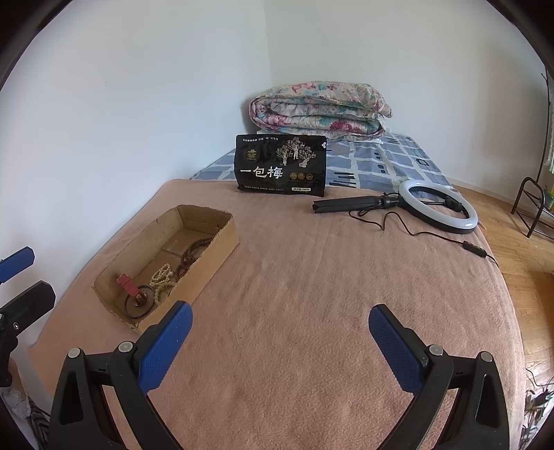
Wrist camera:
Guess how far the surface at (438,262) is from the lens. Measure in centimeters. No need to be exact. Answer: 32 cm
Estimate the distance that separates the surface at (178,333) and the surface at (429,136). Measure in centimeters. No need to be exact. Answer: 176 cm
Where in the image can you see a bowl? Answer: Can't see any bowl
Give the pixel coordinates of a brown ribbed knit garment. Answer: Brown ribbed knit garment not visible
